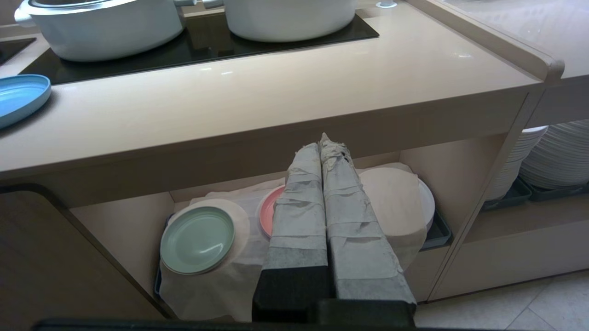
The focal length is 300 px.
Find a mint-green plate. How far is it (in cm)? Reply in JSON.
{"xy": [199, 235], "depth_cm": 76.6}
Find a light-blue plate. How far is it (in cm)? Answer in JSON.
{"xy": [25, 88], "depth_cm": 55.6}
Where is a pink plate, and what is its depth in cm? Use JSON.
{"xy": [264, 208], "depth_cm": 80.4}
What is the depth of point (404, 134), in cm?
47.1
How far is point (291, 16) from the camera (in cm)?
58.7
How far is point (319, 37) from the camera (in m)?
0.631
